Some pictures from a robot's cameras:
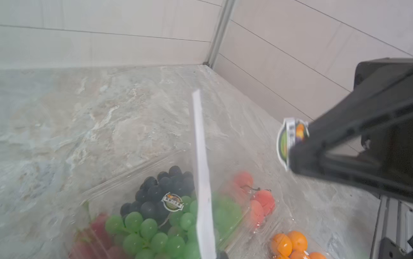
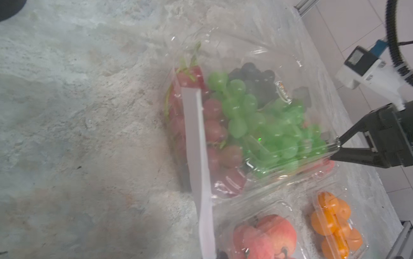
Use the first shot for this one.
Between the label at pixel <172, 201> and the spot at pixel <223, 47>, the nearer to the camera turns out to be the label at pixel <172, 201>.
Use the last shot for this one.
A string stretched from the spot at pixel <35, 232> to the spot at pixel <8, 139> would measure 2 inches.
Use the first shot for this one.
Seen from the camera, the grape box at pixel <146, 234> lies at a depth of 9 inches.
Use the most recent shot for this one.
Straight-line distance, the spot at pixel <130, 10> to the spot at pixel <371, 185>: 24 inches.
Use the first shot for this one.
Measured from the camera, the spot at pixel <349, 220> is 17 inches away.
